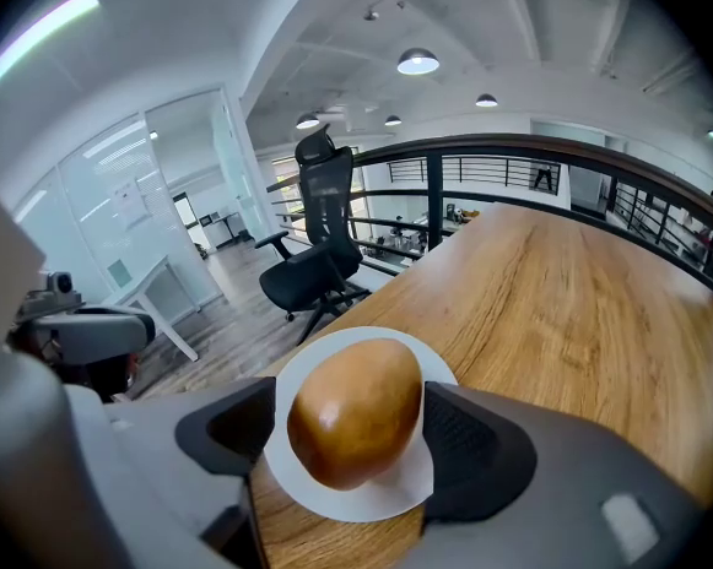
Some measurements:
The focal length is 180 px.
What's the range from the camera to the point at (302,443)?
Looks like 0.063m.
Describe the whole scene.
A gripper with dark pads reaches over a wooden table towards a smooth, rounded, orange-brown object on a white plate. A black office chair stands beyond the table, next to a dark railing that overlooks a lower floor. There are glass partitions on the left and dome-shaped lamps hang from the white ceiling.
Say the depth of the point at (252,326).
That's 1.390m.
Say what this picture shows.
A wide-angle view from a gripper shows its jaws on either side of a rounded brown object on a white plate, on a wooden table in a bright office.
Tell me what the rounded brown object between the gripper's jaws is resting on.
The rounded brown object is on a white plate.
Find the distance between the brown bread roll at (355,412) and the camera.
That's 0.063m.
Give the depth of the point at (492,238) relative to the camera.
0.306m, roughly.
